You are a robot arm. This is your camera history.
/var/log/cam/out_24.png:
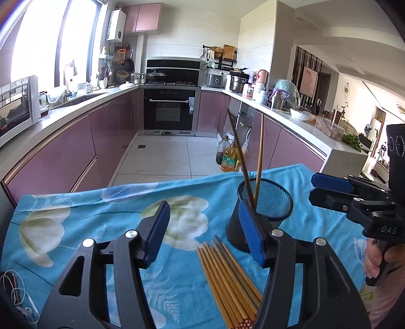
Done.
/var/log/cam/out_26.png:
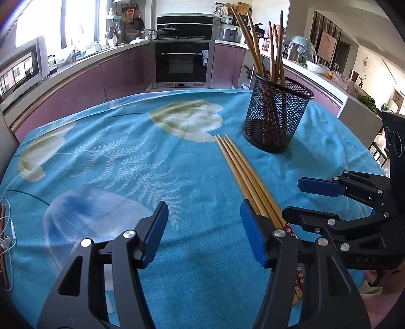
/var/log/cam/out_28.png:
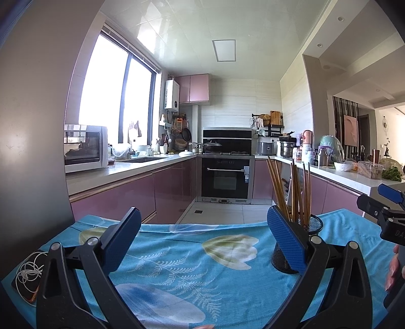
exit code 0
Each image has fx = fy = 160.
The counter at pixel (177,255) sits 11 inches from the camera.
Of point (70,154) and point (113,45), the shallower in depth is point (70,154).
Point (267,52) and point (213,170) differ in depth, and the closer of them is point (267,52).
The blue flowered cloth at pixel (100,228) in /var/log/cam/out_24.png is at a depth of 9 inches.
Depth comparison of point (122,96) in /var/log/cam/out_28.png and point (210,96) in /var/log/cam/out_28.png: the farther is point (210,96) in /var/log/cam/out_28.png.
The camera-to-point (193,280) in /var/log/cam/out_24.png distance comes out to 7 inches.
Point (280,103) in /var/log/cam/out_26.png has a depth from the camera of 6 inches.
